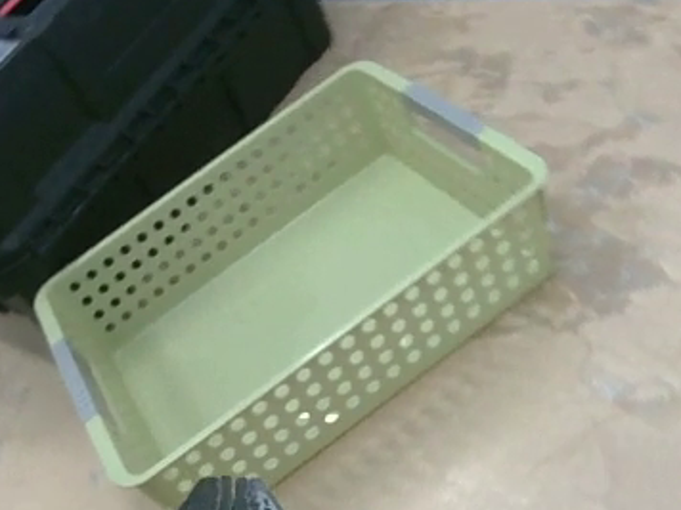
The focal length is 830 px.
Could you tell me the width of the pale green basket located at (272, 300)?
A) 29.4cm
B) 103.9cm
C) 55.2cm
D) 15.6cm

A

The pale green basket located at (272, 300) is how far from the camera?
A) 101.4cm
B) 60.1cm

B

